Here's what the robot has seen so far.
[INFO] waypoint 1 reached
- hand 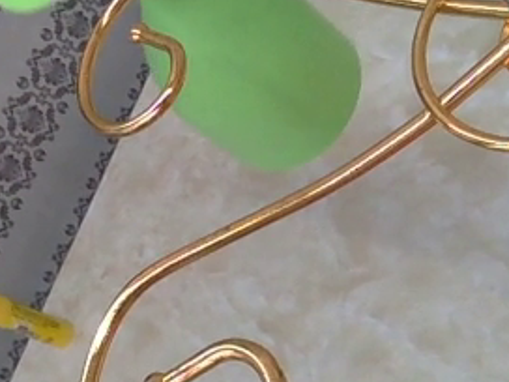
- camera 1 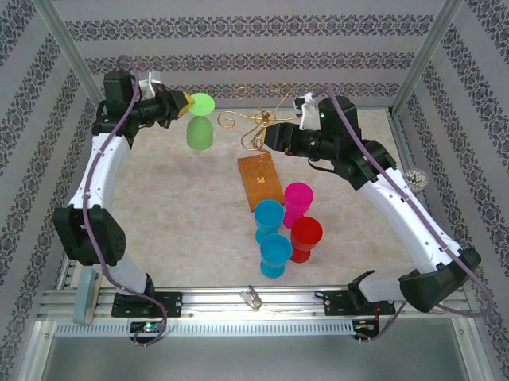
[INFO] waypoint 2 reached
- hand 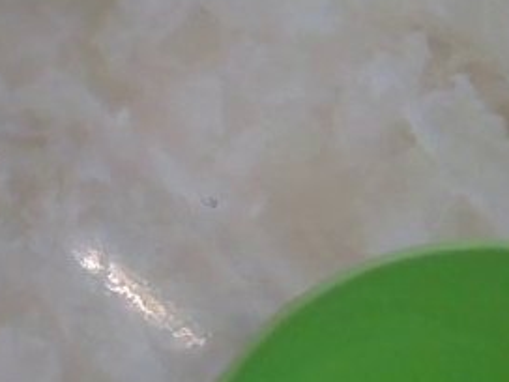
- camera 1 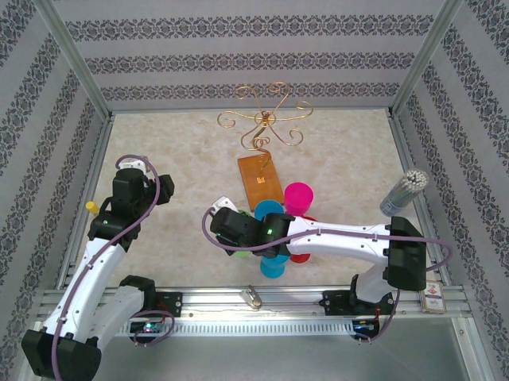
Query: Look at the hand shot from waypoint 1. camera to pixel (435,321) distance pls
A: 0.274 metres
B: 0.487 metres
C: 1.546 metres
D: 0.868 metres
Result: B: 0.487 metres
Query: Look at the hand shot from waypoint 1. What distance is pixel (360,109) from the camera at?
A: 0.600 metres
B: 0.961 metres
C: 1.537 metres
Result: A: 0.600 metres
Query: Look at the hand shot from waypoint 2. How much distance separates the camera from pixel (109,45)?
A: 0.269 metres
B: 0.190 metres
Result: A: 0.269 metres
